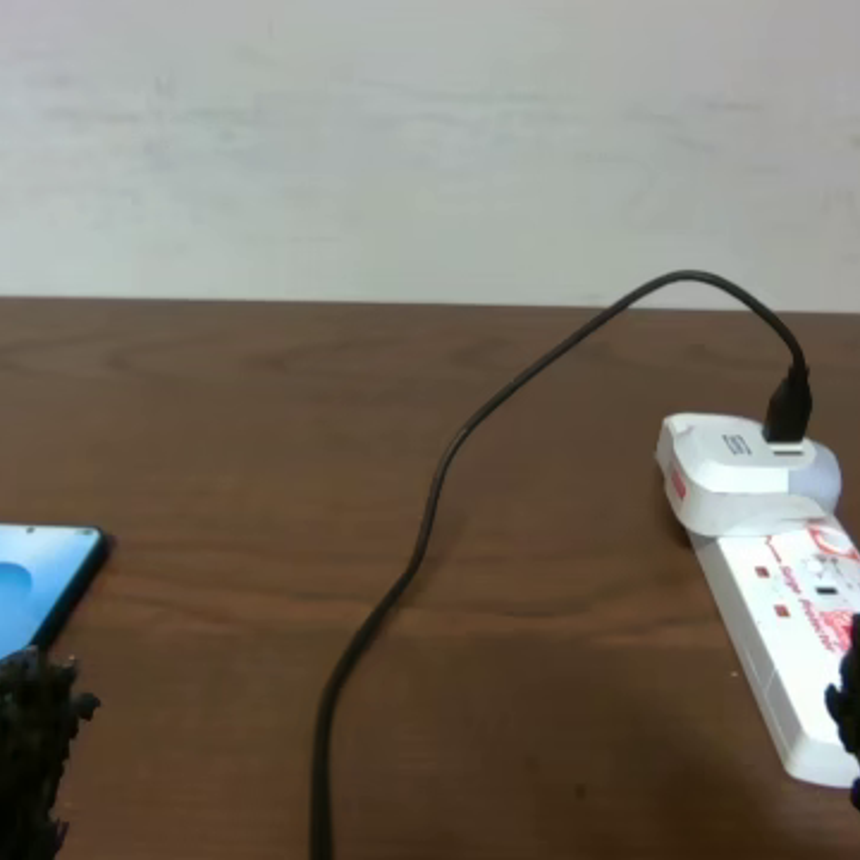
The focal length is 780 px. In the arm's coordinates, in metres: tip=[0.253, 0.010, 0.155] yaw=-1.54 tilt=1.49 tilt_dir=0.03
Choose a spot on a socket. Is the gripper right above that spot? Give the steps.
Socket: at (796, 624)
Going straight down, the gripper lands: below the picture
Gap right in the picture ≈ 0.140 m
Gap up in the picture ≈ 0.157 m
Picture right, in the arm's axes = (cos(yaw), sin(yaw)) = (cos(-1.54), sin(-1.54)) = (0.031, -1.000)
Picture up, in the arm's axes = (-sin(yaw), cos(yaw)) = (1.000, 0.031)
Move = gap right * picture right + gap up * picture up = 0.140 * (0.031, -1.000) + 0.157 * (1.000, 0.031) = (0.161, -0.135) m
New position = tip + move = (0.253, 0.010) + (0.161, -0.135) = (0.414, -0.125) m
Distance to move = sqrt(0.161^2 + (-0.135)^2) = 0.210 m
Lined up (within 0.02 m)? 0.210 >= 0.02, so no
